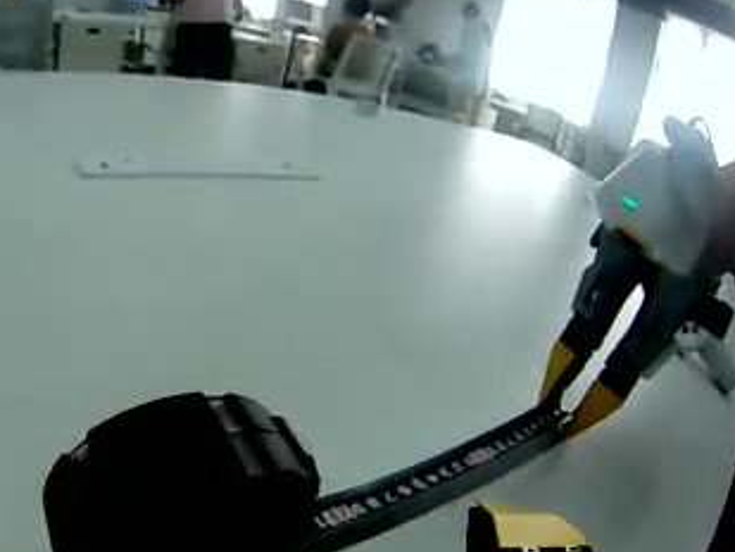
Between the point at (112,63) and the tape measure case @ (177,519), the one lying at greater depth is the point at (112,63).
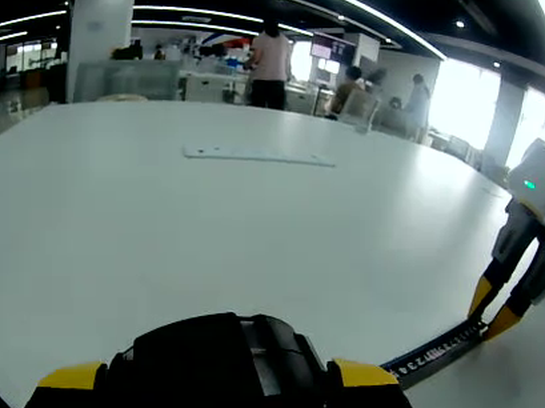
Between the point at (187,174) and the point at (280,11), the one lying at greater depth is the point at (280,11).
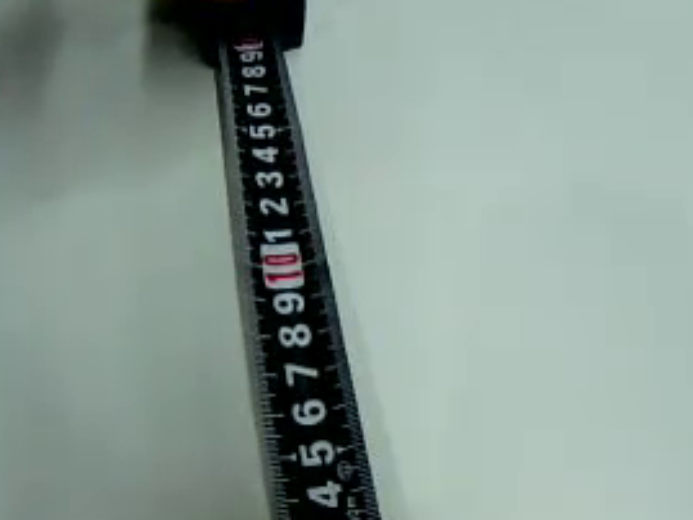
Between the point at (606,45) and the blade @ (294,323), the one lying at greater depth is the point at (606,45).
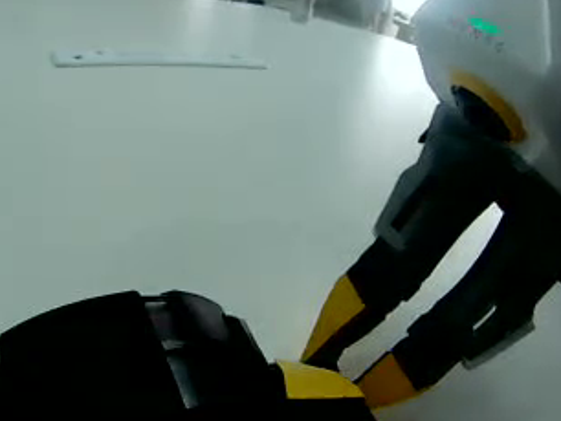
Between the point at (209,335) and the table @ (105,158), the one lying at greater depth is the table @ (105,158).
